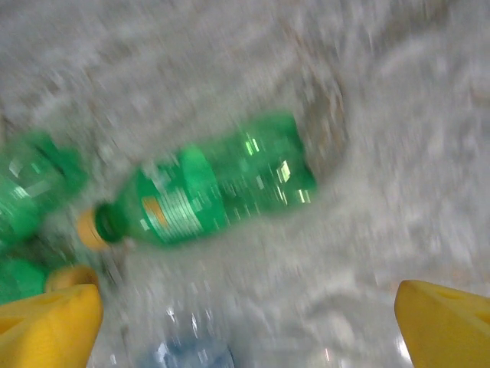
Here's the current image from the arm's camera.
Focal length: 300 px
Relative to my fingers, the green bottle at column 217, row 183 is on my left.
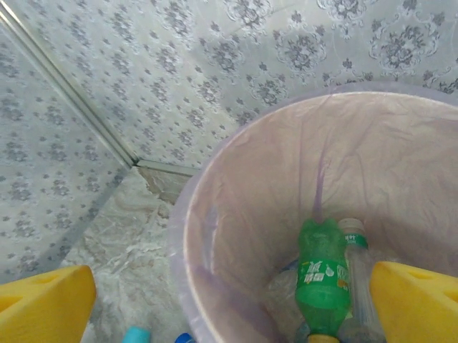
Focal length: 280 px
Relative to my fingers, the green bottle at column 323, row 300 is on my right.
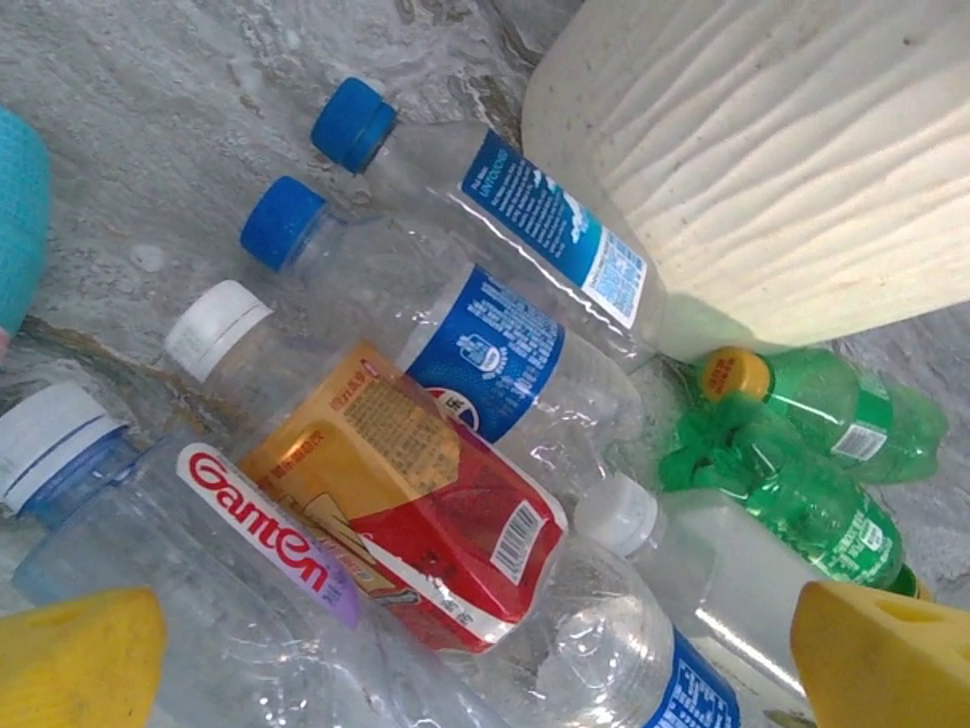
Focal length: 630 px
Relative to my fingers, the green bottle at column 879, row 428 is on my right.
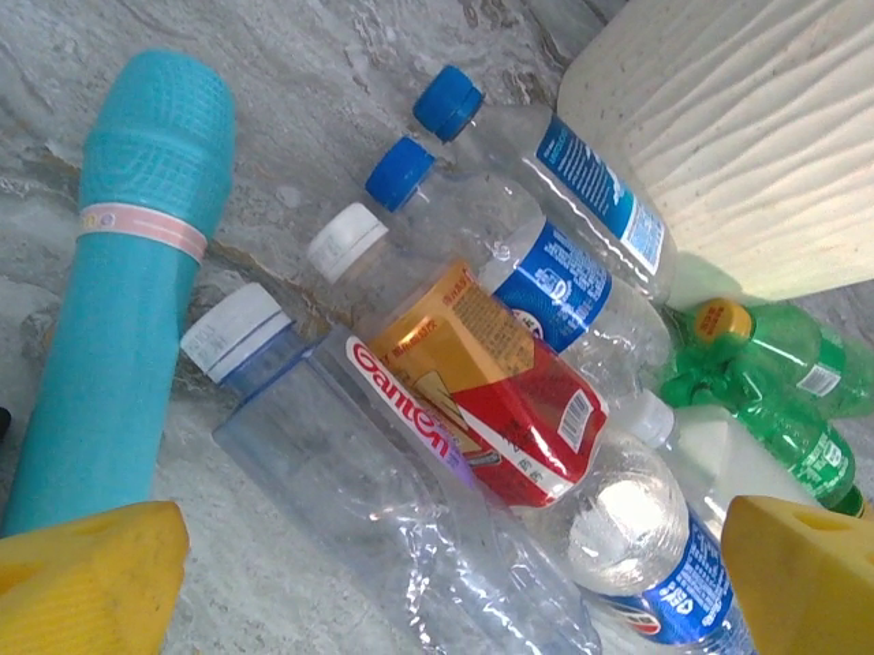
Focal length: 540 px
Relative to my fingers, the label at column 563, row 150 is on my right.
